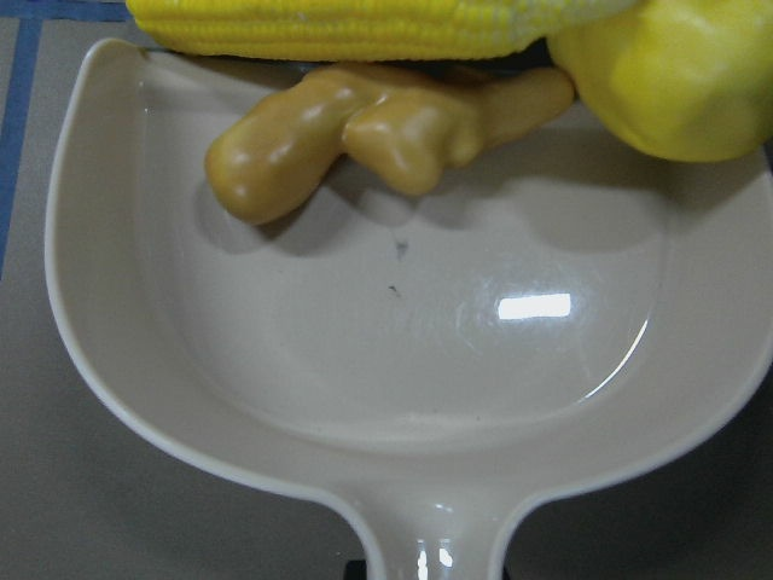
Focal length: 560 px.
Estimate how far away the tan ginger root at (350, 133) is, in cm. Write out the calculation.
True size ≈ 13.2 cm
Edge pixels: (205, 161), (572, 92)
Size in the image = sqrt((572 - 205)^2 + (161 - 92)^2) = 373 px
Distance = focal length * true size / size in the image = 560 * 13.2 / 373 = 19.8 cm
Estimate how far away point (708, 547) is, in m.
0.21
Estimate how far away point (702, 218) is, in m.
0.20
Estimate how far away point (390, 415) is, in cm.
20.7
